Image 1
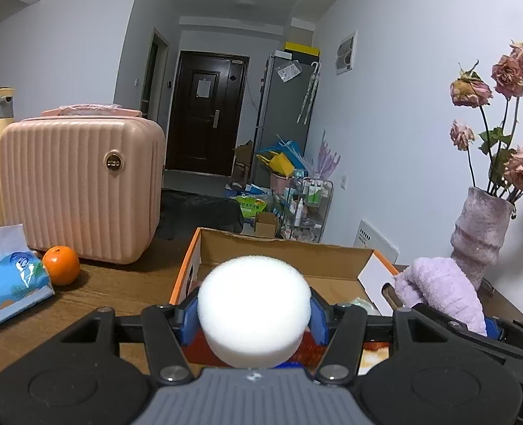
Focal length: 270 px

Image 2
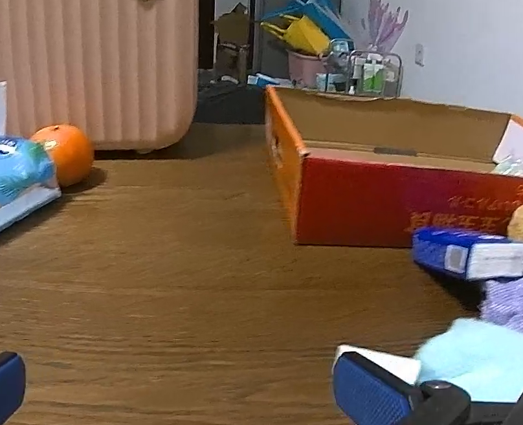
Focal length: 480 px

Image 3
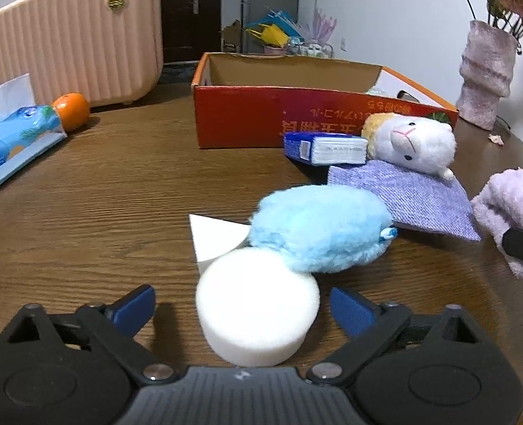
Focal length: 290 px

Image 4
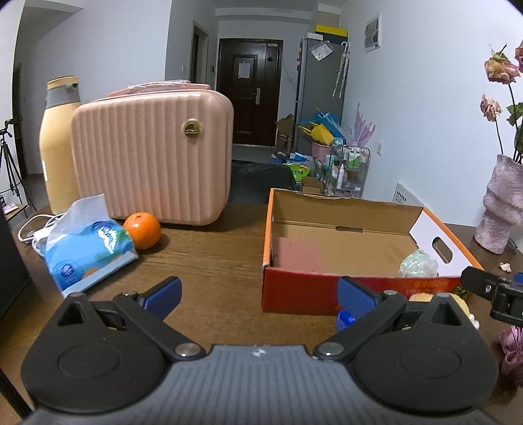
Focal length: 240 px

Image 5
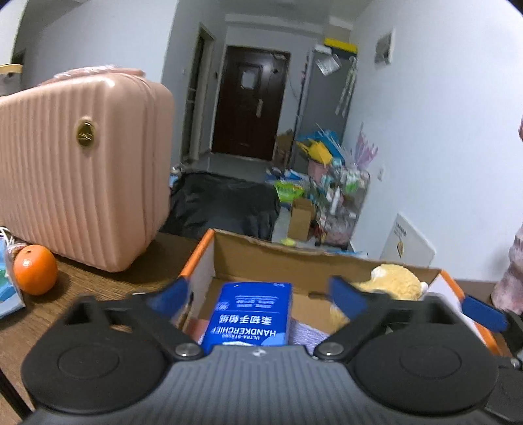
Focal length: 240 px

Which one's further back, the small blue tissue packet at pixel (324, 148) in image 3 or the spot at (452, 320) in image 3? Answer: That would be the small blue tissue packet at pixel (324, 148) in image 3.
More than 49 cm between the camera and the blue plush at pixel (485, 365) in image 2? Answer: No
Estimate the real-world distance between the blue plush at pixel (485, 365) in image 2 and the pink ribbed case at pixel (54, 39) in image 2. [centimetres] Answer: About 43.7 cm apart.
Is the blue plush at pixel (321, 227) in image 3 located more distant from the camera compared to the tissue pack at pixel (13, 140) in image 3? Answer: No
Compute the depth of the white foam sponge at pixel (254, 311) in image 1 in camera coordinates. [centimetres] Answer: It's about 11.3 cm away.
